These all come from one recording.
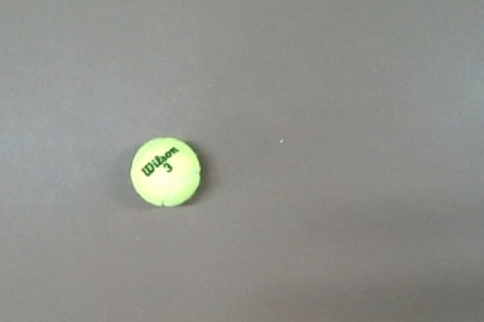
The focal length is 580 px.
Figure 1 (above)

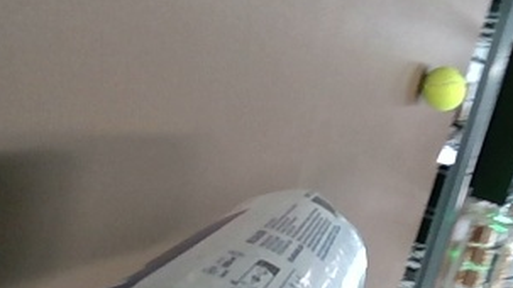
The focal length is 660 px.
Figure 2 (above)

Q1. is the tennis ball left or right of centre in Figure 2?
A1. right

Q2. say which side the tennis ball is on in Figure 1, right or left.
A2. left

